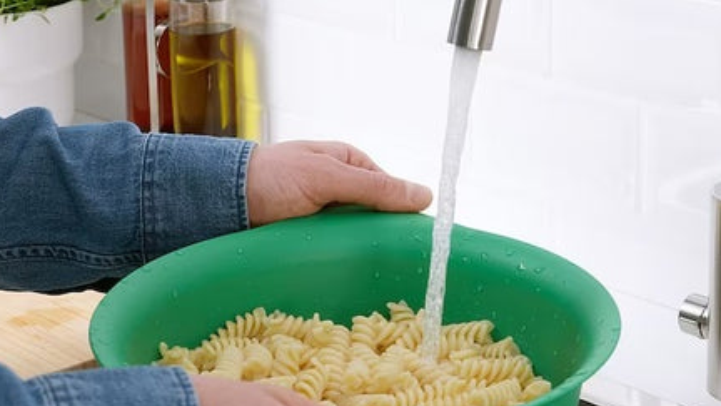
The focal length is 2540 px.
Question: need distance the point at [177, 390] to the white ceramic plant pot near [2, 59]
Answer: 0.83 meters

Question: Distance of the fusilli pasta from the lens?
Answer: 1.41 meters

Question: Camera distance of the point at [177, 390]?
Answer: 1.21 meters

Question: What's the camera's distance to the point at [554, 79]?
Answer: 1.70 meters

